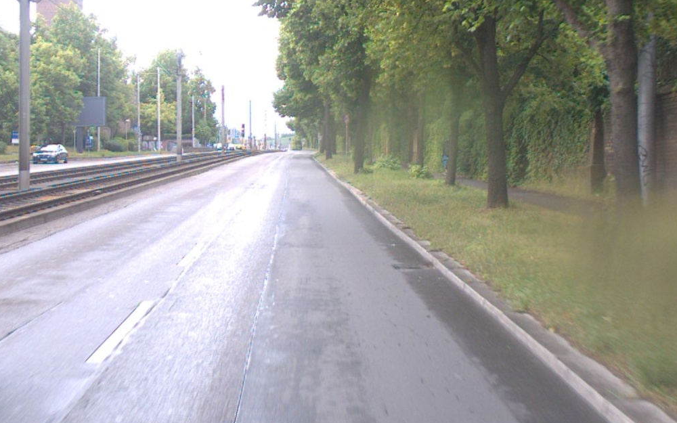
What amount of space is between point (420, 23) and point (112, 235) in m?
12.6

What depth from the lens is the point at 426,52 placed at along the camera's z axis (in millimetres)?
26847

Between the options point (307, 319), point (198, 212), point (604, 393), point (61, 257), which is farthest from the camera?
point (198, 212)

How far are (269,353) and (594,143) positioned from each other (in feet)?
67.7

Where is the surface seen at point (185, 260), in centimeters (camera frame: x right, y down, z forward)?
(-192, 58, 1370)

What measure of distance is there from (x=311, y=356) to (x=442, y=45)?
20.8 meters

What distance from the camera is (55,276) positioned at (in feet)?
39.6

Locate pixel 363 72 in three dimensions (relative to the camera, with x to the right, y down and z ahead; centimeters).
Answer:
(103, -536, 4402)

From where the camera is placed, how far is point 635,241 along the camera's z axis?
13.8 meters

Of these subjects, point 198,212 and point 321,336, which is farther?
point 198,212

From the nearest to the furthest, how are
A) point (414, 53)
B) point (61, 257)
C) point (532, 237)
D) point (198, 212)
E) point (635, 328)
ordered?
point (635, 328)
point (61, 257)
point (532, 237)
point (198, 212)
point (414, 53)

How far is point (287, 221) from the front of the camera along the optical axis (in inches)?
798

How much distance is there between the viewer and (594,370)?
22.9 ft

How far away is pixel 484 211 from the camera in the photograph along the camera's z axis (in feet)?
68.6

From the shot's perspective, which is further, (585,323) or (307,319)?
(307,319)

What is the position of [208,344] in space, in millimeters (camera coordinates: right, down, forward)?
(-968, 946, 8201)

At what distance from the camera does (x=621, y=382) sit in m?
6.74

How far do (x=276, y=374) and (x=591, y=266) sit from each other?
191 inches

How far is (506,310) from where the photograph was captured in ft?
31.8

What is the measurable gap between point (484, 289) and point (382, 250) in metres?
4.76

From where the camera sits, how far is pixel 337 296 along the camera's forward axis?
423 inches

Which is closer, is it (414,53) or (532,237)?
(532,237)

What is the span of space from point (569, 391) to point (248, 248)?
8762mm
